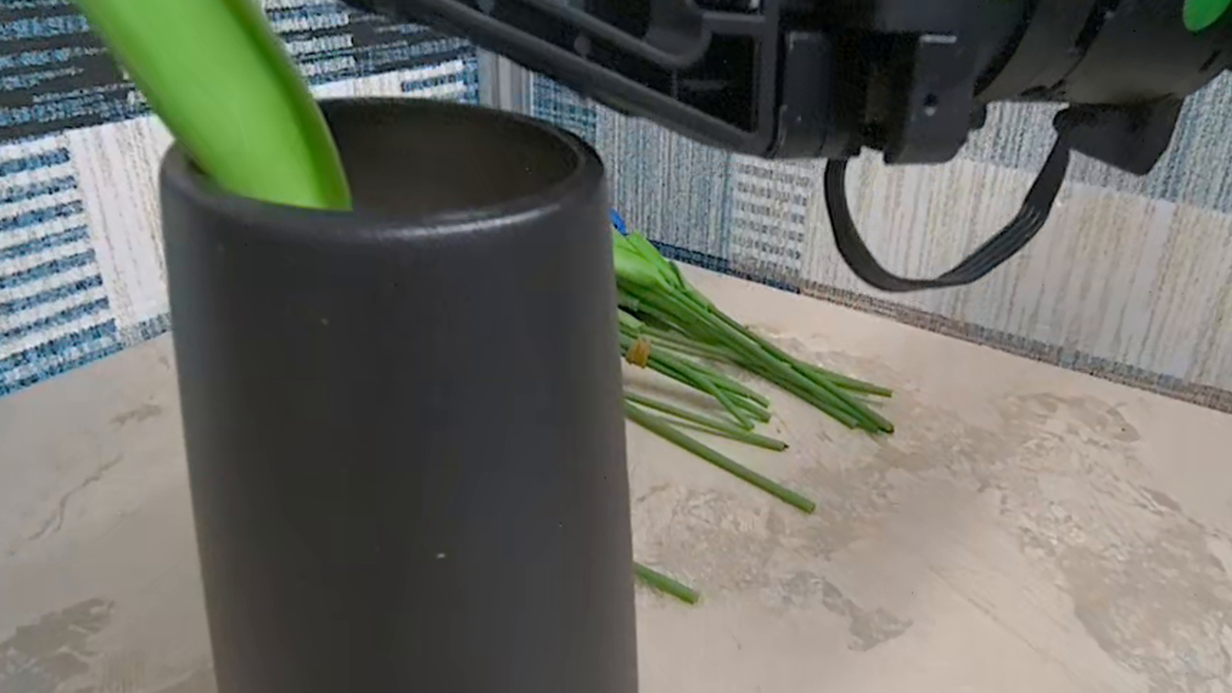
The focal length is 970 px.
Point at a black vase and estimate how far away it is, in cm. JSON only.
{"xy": [392, 336], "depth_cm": 14.0}
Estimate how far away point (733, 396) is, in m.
0.561
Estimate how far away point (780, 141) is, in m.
0.163
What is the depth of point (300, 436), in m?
0.146
